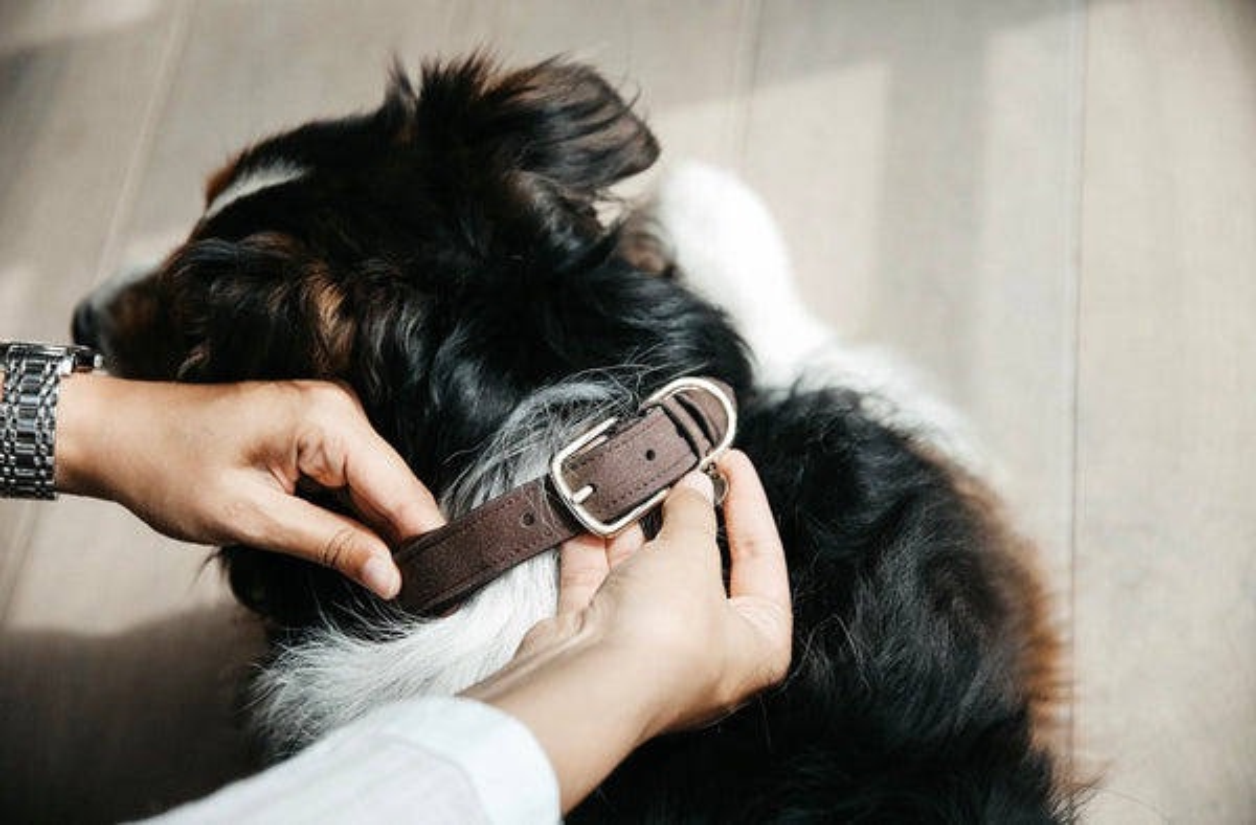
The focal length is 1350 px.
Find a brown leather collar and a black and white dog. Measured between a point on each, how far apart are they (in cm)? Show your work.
Brown leather collar: at (574, 495), depth: about 51.9 cm
Black and white dog: at (553, 352), depth: about 56.7 cm
Gap across the image: about 5.8 cm
Depth gap = 56.7 - 51.9 = 4.8 cm
Distance = sqrt(gap across the image^2 + depth gap^2) = sqrt(5.8^2 + 4.8^2) = 7.5 cm
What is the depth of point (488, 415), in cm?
56.1
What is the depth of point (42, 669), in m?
0.772
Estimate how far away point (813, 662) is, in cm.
53.9
